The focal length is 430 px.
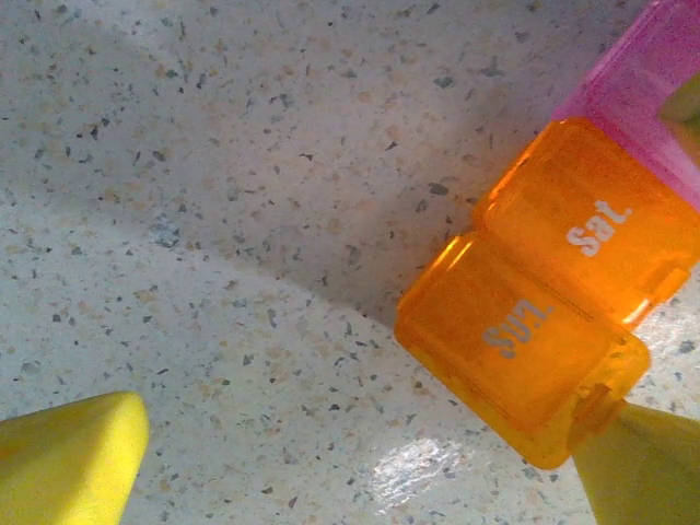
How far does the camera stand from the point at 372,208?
0.11 meters

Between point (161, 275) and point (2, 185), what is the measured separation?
0.166ft

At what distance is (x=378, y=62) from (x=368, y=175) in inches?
1.10

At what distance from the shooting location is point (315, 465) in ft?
0.38

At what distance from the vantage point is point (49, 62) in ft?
0.36

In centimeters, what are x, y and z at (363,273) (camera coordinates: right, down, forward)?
(0.4, 0.3, 11.1)

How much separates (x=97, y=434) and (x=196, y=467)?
0.05 m

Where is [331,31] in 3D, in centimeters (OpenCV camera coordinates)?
(-0.4, -5.8, 10.6)

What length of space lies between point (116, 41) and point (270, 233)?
0.06 metres

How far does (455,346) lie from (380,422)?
0.137 ft

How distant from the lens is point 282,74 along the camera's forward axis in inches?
4.24

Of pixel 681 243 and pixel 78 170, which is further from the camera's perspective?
pixel 78 170

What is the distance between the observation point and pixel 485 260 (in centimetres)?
8.5

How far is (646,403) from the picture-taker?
0.11m

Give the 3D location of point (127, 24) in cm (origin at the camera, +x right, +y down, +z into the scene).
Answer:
(-5.8, -6.1, 10.9)

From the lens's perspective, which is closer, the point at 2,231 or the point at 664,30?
the point at 664,30

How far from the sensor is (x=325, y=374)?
114 mm

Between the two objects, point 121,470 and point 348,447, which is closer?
point 121,470

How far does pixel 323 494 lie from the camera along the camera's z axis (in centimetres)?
11.6

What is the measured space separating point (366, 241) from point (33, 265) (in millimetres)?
93

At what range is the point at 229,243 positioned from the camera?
112 mm
